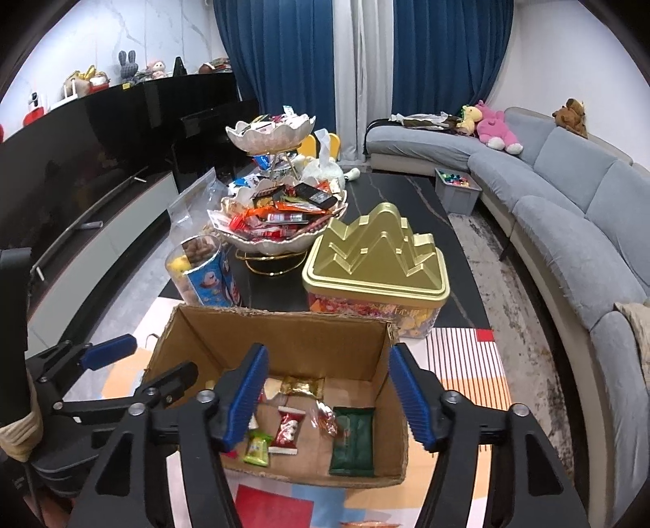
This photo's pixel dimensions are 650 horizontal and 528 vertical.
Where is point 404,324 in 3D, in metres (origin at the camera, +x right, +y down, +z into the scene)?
(0.114, 0.068, 0.361)

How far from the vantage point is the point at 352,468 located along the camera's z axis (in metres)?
0.232

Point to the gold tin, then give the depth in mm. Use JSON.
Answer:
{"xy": [374, 264], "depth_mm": 319}

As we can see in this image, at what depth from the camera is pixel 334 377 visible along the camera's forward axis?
323 millimetres

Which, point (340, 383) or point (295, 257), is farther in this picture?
point (295, 257)

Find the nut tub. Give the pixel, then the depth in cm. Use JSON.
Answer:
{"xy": [202, 272], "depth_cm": 32.2}

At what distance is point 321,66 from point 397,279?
2.422 m

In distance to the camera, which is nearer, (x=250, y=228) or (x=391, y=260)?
(x=391, y=260)

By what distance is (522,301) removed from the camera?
0.914 metres

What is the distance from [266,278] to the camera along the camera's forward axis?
1.649ft

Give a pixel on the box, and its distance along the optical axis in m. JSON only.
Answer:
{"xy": [284, 337], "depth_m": 0.259}

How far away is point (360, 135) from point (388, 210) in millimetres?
2293

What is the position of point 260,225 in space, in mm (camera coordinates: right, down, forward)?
(-131, -104, 458)

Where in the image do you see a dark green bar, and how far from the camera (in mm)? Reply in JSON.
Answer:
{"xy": [352, 440], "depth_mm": 254}

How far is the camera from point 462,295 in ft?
1.468

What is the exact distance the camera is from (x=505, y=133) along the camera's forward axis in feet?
4.689

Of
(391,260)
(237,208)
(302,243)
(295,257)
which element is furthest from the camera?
(295,257)

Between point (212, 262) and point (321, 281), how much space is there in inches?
6.20

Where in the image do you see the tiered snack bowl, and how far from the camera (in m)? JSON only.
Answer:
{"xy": [280, 245], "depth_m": 0.411}

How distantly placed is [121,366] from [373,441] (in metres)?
0.459

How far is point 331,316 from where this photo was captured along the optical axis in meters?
0.232

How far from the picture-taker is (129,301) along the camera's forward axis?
1.019 m
